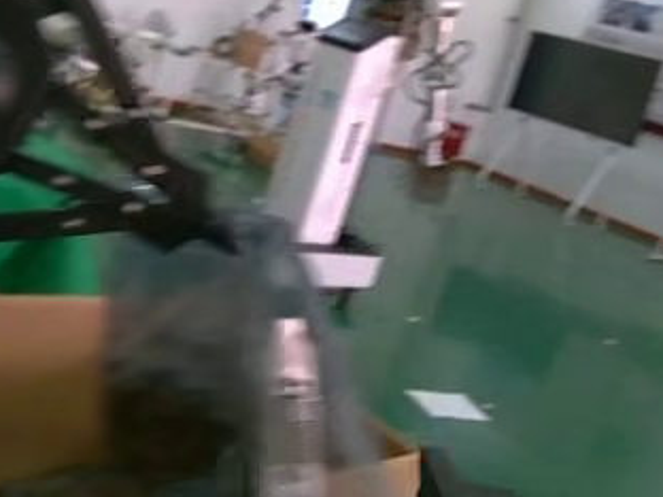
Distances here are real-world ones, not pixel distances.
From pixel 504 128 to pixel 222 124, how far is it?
2765 millimetres

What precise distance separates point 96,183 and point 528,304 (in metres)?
4.410

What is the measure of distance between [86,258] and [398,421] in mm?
1482

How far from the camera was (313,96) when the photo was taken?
3363 millimetres

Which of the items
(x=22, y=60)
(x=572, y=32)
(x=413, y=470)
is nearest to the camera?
(x=22, y=60)

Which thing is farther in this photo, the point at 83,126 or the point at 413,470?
the point at 413,470

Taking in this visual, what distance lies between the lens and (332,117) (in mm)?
3298

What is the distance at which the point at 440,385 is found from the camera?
3.128 m

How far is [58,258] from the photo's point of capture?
1483 millimetres

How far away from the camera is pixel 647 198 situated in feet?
22.568

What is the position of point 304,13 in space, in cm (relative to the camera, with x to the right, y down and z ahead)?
(-23.2, -202.3, 702.7)

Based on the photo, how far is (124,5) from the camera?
6424 millimetres

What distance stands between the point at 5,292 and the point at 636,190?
20.622ft

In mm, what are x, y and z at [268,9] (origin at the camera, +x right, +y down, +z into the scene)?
(-536, -2033, 6919)

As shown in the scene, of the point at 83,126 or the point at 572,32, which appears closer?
the point at 83,126

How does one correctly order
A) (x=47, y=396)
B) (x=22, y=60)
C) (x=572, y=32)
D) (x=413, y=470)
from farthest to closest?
1. (x=572, y=32)
2. (x=47, y=396)
3. (x=413, y=470)
4. (x=22, y=60)

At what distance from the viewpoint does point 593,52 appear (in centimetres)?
699.8

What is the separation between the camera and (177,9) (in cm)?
665.0

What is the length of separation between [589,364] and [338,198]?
1429 millimetres

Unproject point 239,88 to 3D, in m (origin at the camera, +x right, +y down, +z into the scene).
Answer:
(-0.761, -1.315, 6.719)

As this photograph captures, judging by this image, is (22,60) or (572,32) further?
(572,32)

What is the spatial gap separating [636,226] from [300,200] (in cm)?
441.1

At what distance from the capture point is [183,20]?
6708 millimetres
